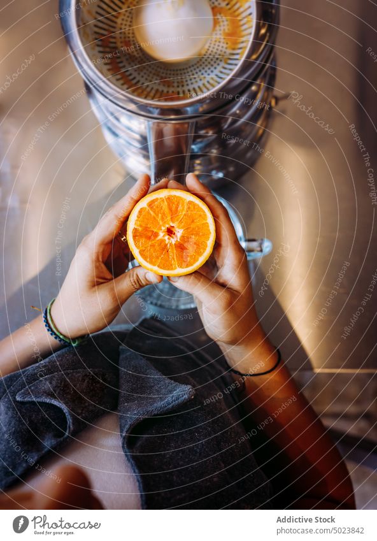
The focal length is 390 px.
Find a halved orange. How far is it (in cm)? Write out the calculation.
Position in the image: (170, 232)
Opposite edges: (128, 220), (213, 245)
Apparent size = √((213 − 128)² + (245 − 220)²) = 89 px
Actual size ≈ 7.2 cm
Depth = focal length × actual size / apparent size = 390 × 7.2 / 89 = 31.6 cm
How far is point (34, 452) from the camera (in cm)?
32.5
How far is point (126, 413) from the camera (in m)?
0.326
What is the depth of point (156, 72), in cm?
35.1
